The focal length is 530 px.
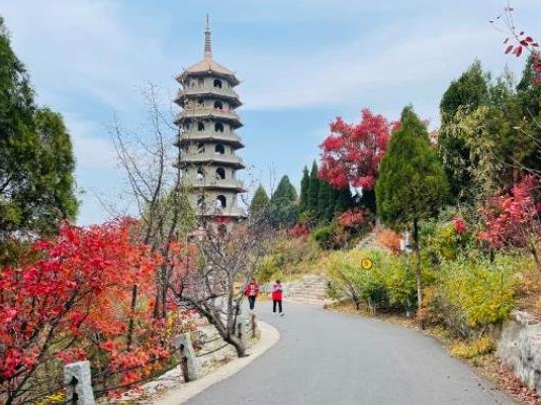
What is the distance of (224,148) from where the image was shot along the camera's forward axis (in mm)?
38976

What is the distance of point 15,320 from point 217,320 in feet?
18.6

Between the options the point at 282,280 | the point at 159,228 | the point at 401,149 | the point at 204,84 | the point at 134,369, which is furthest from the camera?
the point at 204,84

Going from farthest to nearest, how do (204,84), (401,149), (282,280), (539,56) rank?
(204,84) → (282,280) → (401,149) → (539,56)

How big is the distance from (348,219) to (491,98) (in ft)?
48.5

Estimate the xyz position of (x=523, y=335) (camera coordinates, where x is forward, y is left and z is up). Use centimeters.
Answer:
(821, -389, -205)

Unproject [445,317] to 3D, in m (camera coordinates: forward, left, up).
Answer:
(13.73, -4.51, -2.97)

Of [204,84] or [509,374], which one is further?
[204,84]

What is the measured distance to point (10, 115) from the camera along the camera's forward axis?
276 inches

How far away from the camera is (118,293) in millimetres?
8069

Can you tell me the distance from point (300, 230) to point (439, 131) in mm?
17948

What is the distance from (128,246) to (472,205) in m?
14.5

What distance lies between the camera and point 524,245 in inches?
506

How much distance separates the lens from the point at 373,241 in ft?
106

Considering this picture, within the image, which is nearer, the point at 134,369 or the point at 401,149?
the point at 134,369

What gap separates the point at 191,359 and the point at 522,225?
8.20 m

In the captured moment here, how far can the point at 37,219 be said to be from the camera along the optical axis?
757 cm

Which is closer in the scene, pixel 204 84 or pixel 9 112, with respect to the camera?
pixel 9 112

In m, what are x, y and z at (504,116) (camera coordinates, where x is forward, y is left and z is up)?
(16.60, -7.27, 2.68)

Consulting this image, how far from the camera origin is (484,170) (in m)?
16.9

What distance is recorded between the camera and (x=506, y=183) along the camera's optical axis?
16.3 m

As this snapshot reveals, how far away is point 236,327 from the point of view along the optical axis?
12.5 m

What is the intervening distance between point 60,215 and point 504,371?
24.9 ft
